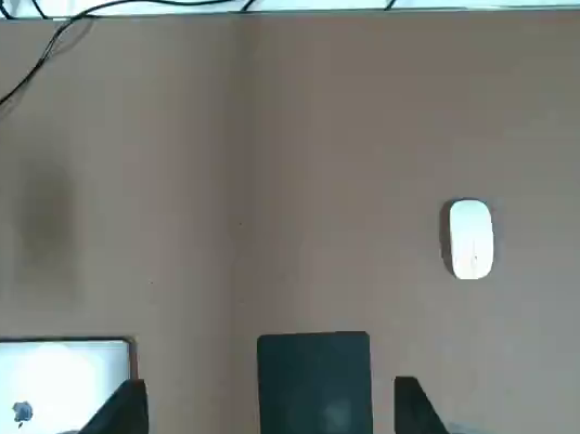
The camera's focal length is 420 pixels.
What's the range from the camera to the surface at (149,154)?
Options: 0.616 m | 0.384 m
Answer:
0.616 m
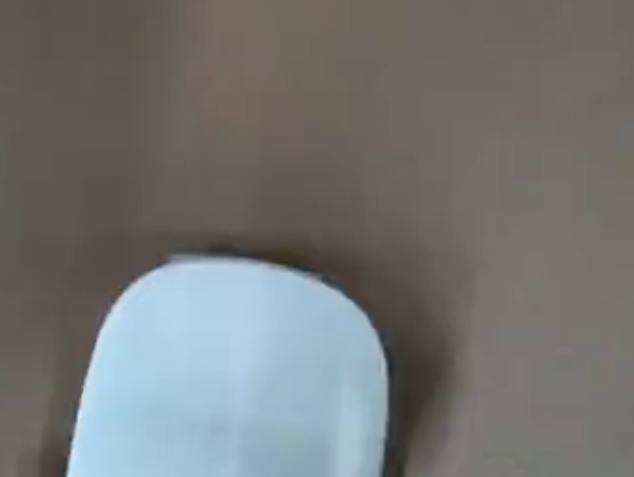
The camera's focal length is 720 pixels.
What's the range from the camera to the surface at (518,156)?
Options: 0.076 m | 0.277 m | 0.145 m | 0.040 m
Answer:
0.145 m
